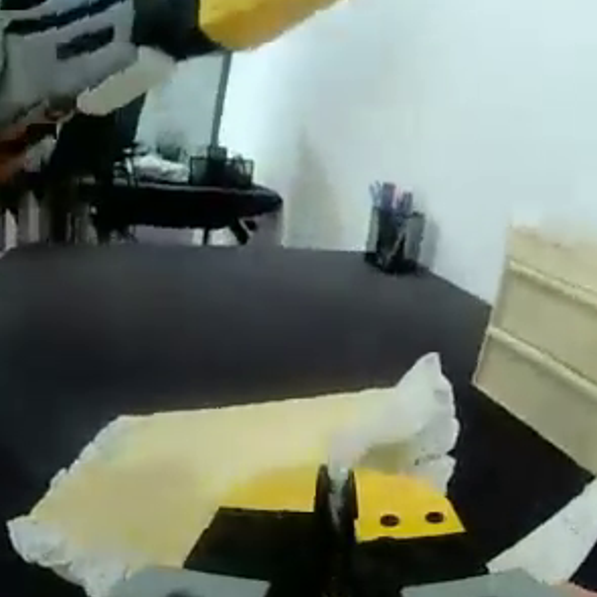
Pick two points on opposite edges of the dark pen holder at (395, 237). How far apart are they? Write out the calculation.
True size ≈ 8.7 cm
Opposite edges: (369, 238), (419, 244)
Size in the image = √((419 − 369)² + (244 − 238)²) = 50 px
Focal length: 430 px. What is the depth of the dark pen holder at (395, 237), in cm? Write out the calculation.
Distance = focal length × true size / size in the image = 430 × 8.7 / 50 = 74.8 cm
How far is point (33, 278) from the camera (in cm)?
41.7
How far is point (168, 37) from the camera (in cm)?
10.0
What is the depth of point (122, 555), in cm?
13.0
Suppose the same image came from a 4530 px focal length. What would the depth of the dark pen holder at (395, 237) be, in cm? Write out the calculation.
Distance = focal length × true size / size in the image = 4530 × 8.7 / 50 = 788.2 cm
